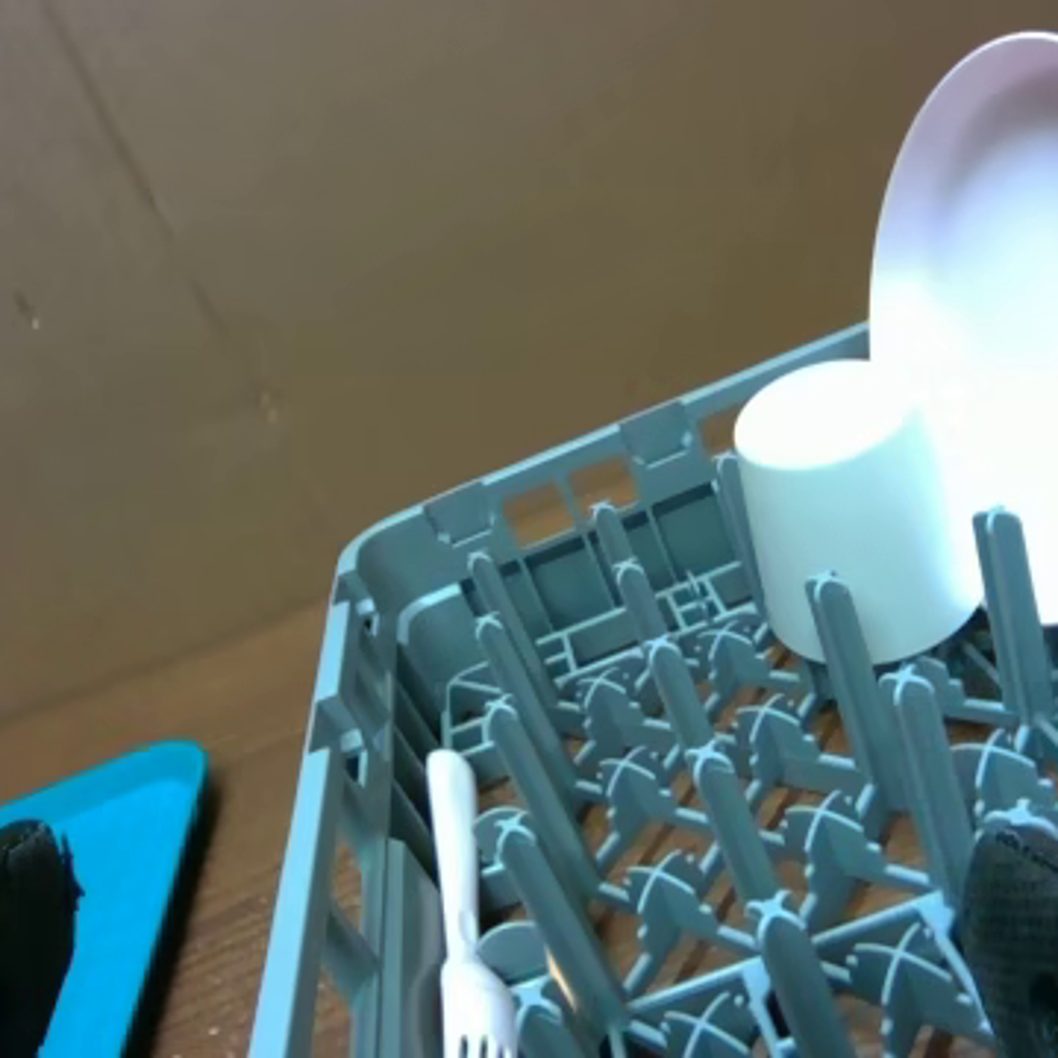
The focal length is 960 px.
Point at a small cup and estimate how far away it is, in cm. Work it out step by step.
Pixel: (856, 509)
Endpoints: (832, 361), (884, 659)
Span in pixels = √((884 − 832)² + (659 − 361)²) = 303 px
True span ≈ 10.1 cm
Distance = focal length × true span / span in pixels = 960 × 10.1 / 303 = 32.0 cm
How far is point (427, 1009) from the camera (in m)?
0.266
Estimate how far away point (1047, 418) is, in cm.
31.3
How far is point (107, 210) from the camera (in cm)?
53.1
